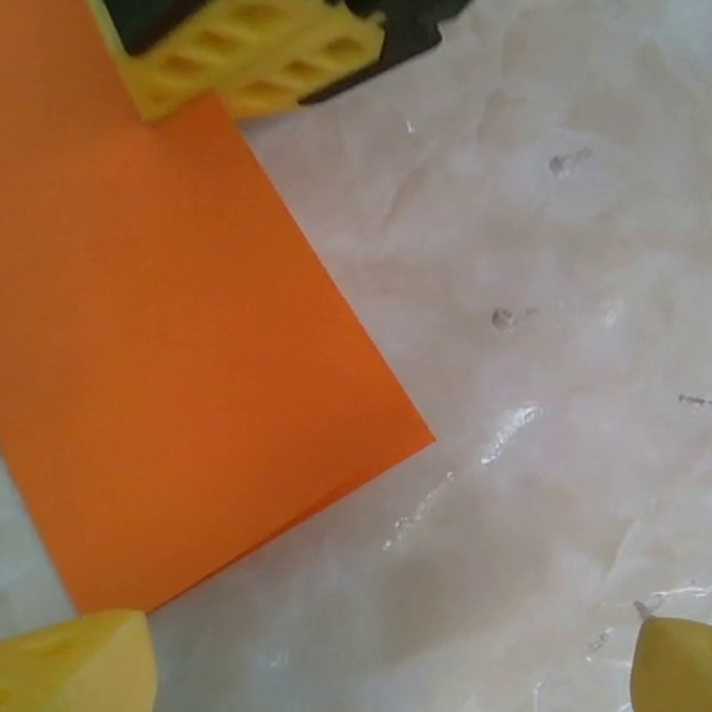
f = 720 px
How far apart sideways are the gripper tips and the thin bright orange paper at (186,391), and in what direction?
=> Left by 0.05 m.
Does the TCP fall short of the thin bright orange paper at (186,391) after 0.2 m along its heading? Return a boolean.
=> False
